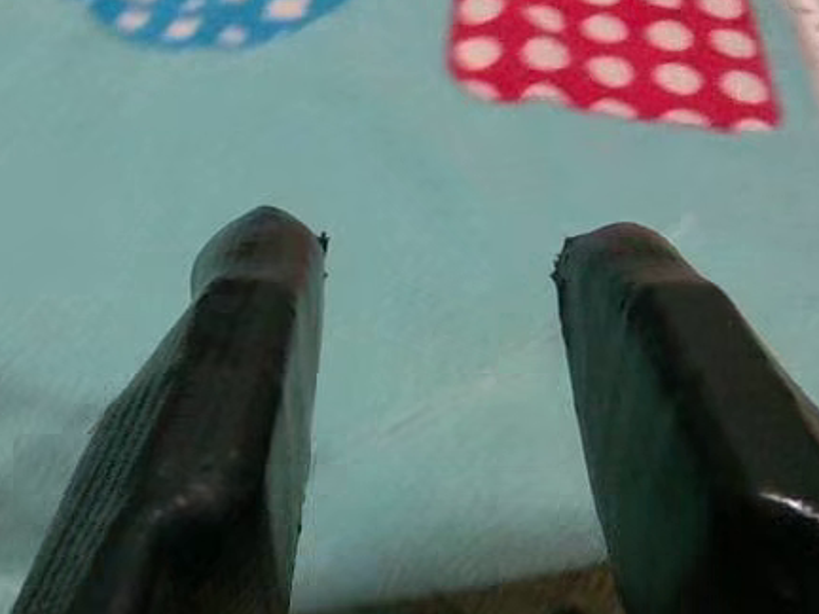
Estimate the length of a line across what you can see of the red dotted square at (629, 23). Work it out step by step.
Physical size ≈ 13.6 cm
Endpoints: (455, 7), (759, 35)
Apparent size = √((759 - 455)² + (35 - 7)²) = 305 px
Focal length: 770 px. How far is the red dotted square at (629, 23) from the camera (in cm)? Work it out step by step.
Depth = focal length · physical size / apparent size = 770 · 13.6 / 305 = 34.3 cm
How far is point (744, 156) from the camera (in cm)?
28.7
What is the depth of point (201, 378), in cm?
6.3
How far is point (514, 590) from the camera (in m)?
0.210
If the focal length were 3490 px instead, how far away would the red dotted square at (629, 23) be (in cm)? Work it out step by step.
Depth = focal length · physical size / apparent size = 3490 · 13.6 / 305 = 155.6 cm
